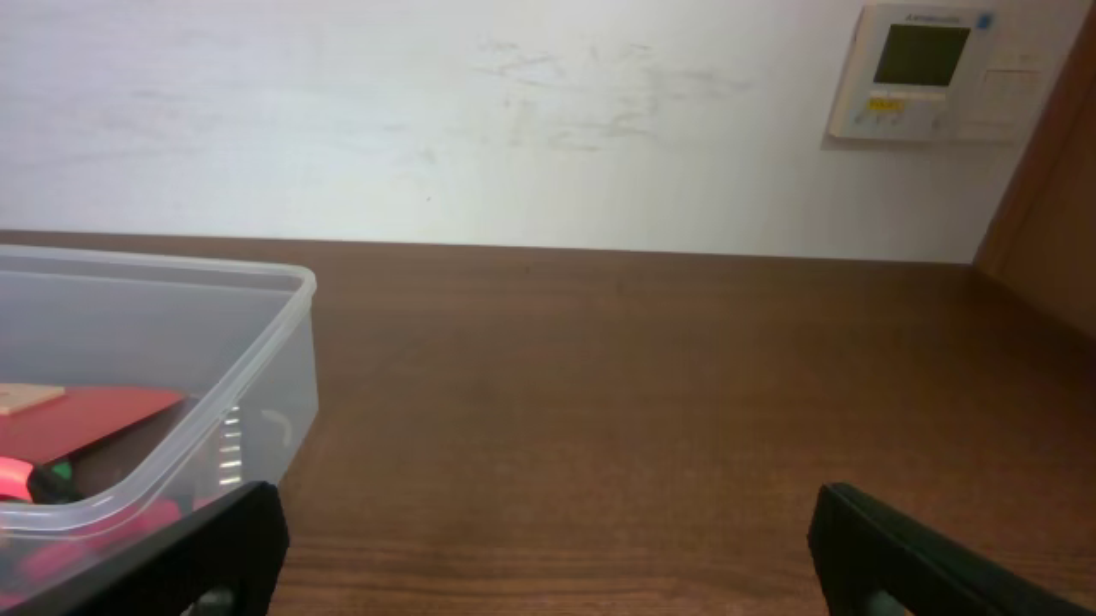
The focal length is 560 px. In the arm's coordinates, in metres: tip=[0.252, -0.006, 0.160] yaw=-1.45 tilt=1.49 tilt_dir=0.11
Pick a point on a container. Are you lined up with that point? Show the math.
Container: pixel (192, 325)
Going straight down, the gripper lands: below the picture
Offset right in the picture ~ -0.217 m
Offset up in the picture ~ 0.234 m
Picture right, in the arm's axes = (cos(yaw), sin(yaw)) = (cos(-1.45), sin(-1.45)) = (0.121, -0.993)
Picture up, in the arm's axes = (-sin(yaw), cos(yaw)) = (0.993, 0.121)
Move = offset right * picture right + offset up * picture up = -0.217 * (0.121, -0.993) + 0.234 * (0.993, 0.121) = (0.206, 0.244) m
Target = tip + move = (0.252, -0.006) + (0.206, 0.244) = (0.458, 0.238) m
Distance to move = sqrt(0.206**2 + 0.244**2) = 0.319 m
Lined up (within 0.02 m)? 0.319 >= 0.02, so no
